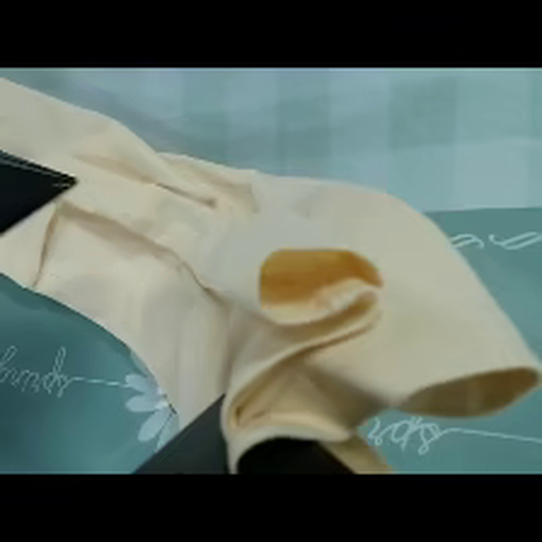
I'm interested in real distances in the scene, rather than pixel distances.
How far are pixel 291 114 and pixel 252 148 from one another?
36mm

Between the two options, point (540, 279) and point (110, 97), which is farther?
point (110, 97)

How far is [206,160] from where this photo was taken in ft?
1.38

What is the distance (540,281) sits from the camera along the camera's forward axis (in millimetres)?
319

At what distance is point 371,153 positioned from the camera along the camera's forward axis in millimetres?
362

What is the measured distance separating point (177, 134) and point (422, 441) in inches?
11.22

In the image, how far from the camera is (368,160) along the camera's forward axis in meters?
0.36

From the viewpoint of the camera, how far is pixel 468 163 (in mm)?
336

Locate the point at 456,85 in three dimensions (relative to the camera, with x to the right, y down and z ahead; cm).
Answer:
(13.3, -13.0, 33.6)

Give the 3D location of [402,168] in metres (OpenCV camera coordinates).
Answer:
(0.107, -0.085, 0.354)

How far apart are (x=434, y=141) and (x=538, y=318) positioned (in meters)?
0.12

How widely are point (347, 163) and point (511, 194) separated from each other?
4.03 inches

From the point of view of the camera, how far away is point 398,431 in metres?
0.36

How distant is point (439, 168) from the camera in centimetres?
34.4

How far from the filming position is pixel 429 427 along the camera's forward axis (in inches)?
13.92

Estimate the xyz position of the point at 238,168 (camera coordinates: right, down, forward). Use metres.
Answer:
(0.002, -0.098, 0.408)

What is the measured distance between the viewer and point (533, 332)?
0.32 metres

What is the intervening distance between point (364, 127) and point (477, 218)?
0.308 ft
